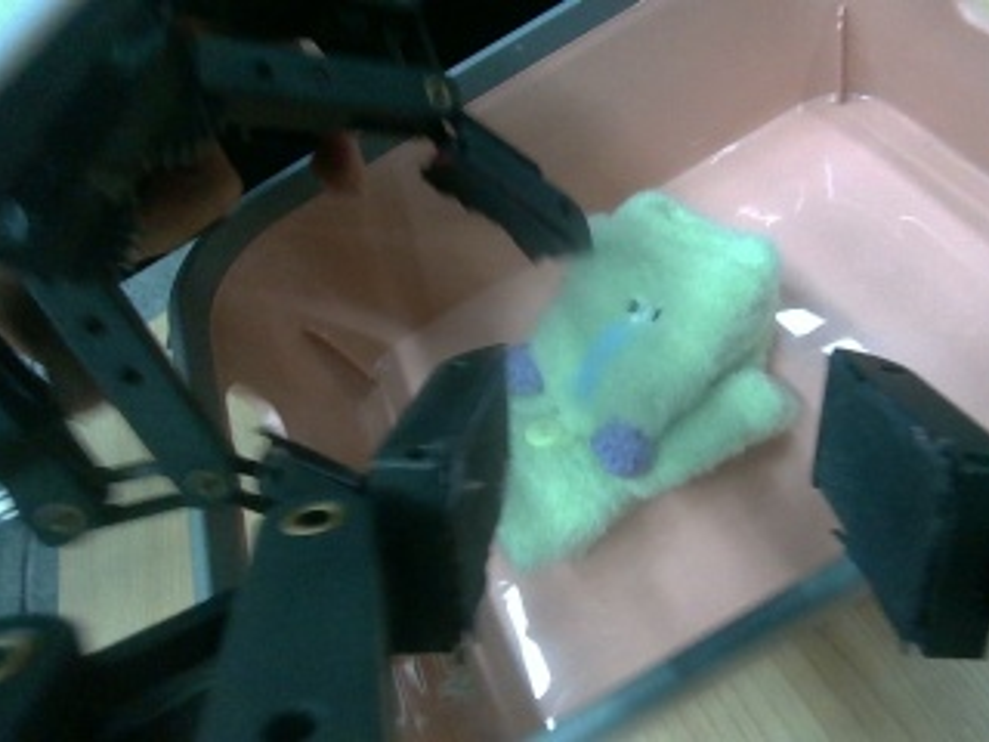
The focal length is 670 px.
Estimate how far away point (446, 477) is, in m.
0.07
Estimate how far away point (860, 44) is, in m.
0.26
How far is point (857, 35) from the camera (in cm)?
25.5
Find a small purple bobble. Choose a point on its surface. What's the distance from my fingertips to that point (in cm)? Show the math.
Where the fingertips would meet: at (651, 409), depth ~ 11.2 cm
Small purple bobble: at (619, 443), depth ~ 18.4 cm
Forward = object depth - fingertip depth = 18.4 - 11.2 = 7.2 cm
Right of the fingertips ~ -0.3 cm
Down from the fingertips ~ 1.3 cm
Distance = sqrt(forward**2 + right**2 + down**2) = sqrt(7.2**2 + (-0.3)**2 + 1.3**2) = 7.3 cm
